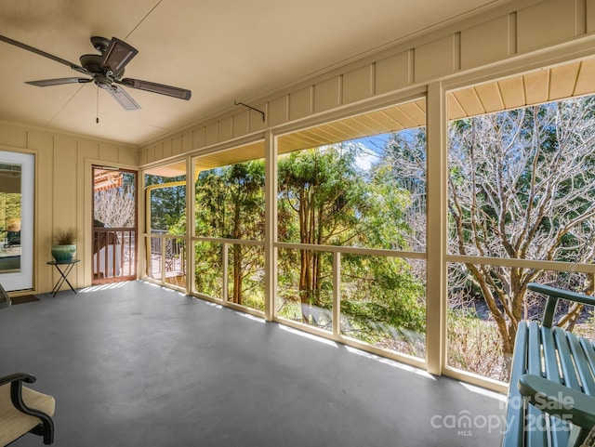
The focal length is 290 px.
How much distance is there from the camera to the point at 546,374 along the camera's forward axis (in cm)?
114

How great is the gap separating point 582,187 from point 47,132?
699 cm

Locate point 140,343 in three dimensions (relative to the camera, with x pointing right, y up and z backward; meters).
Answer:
(-1.55, -1.19, -2.83)

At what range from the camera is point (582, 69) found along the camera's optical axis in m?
2.01

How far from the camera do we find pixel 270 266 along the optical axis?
3551 mm

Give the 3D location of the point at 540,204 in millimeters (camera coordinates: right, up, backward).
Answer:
(2046, 156, -2412)

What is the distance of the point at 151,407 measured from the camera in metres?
1.86

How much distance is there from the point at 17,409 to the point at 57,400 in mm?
1027

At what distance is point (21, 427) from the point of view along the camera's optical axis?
1.10 metres

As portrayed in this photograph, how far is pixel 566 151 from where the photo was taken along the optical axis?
7.61 feet

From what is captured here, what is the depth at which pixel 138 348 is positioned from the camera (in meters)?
2.73

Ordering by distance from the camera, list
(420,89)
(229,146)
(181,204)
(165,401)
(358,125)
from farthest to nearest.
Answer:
(181,204), (229,146), (358,125), (420,89), (165,401)

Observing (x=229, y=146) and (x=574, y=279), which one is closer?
(x=574, y=279)

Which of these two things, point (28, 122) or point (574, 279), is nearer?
point (574, 279)

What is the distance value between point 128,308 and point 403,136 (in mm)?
4106

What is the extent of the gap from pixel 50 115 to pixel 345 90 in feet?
13.9

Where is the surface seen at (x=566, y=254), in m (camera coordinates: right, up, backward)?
(2.10, -0.24, -2.23)

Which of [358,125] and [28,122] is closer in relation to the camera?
[358,125]

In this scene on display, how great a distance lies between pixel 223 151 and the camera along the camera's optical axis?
438 cm

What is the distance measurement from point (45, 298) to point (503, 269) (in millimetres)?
6028

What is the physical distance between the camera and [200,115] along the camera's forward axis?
13.7ft

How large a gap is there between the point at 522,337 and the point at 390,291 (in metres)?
1.60

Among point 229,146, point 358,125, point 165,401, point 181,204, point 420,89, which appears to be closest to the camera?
point 165,401
